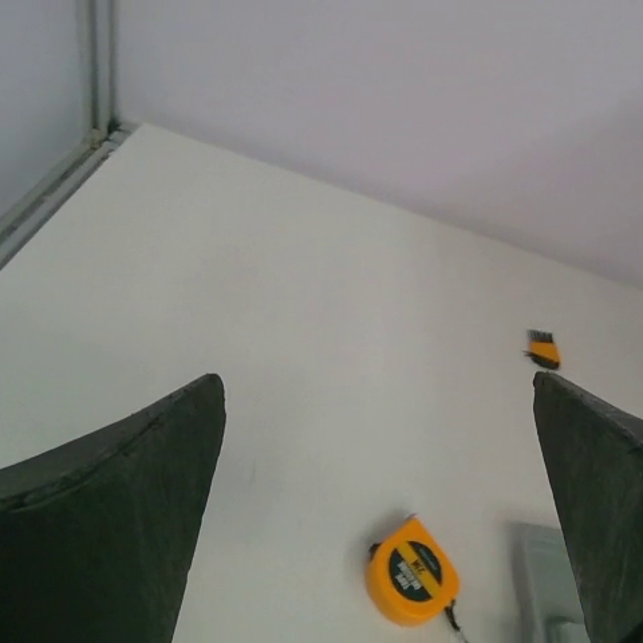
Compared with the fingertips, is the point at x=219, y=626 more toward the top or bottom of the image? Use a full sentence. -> The point at x=219, y=626 is closer to the bottom edge than the fingertips.
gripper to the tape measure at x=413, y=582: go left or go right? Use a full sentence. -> From the hand's current position, the tape measure at x=413, y=582 is to the right.
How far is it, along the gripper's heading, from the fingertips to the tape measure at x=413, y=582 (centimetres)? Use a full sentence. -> The fingertips would draw even with the tape measure at x=413, y=582 after a forward move of 0.8 cm.
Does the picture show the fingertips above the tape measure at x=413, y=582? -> Yes.
